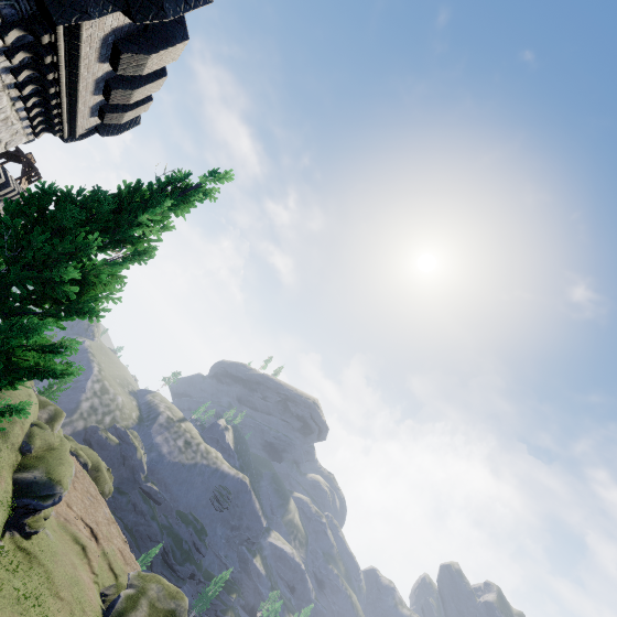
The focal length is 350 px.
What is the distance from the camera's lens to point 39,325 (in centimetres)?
443

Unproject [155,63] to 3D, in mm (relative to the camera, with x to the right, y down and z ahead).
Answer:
(-4091, -6642, 9529)

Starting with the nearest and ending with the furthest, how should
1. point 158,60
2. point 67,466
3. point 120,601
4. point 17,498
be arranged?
point 158,60 < point 17,498 < point 120,601 < point 67,466

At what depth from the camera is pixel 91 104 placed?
39.1 ft

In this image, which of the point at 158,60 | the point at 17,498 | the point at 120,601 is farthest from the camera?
the point at 120,601

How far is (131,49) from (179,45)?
48.9 inches

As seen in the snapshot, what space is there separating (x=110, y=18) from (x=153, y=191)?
4731 millimetres

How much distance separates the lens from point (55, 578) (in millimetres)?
30845

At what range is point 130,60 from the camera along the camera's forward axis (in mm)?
8897

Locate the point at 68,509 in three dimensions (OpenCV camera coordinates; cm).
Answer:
(-3075, 2576, 4750)

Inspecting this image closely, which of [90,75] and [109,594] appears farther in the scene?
[109,594]

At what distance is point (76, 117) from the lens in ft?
40.1

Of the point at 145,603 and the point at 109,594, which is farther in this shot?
the point at 109,594

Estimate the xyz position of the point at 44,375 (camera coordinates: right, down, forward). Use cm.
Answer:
(-347, 86, 483)

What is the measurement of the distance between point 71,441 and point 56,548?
114ft

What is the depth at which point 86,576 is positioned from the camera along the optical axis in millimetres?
35998

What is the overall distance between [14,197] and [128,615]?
3996 cm

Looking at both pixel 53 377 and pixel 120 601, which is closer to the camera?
pixel 53 377

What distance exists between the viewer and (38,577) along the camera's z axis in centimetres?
2939

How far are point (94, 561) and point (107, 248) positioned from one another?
4898cm

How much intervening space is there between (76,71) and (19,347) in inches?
313

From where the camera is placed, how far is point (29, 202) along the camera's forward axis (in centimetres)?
478

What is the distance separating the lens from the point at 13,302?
16.0 ft
